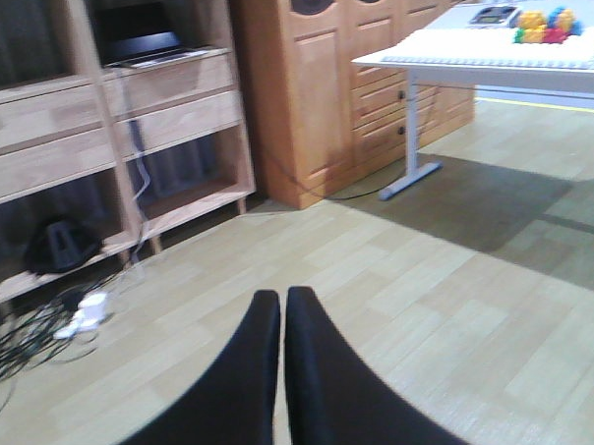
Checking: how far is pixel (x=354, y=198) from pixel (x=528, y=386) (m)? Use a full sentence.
The segment joining pixel (x=354, y=198) and pixel (x=528, y=386) has a length of 1.21 m.
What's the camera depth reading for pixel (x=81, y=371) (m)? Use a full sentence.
The camera is separated from pixel (x=81, y=371) by 1.48 m.
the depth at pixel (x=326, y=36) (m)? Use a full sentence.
The estimated depth of pixel (x=326, y=36) from the camera is 2.06 m.
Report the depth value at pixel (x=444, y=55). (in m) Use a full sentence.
The camera is separated from pixel (x=444, y=55) by 1.74 m.
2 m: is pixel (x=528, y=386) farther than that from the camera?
No.
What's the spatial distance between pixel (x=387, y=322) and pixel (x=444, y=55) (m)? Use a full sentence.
In the real scene, pixel (x=387, y=322) and pixel (x=444, y=55) are separated by 0.96 m, point to point.
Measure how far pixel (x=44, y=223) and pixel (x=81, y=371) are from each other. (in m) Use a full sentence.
Pixel (x=81, y=371) lies at a distance from pixel (x=44, y=223) of about 0.60 m.
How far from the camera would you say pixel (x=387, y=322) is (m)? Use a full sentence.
From where the picture was taken, pixel (x=387, y=322) is about 1.54 m away.
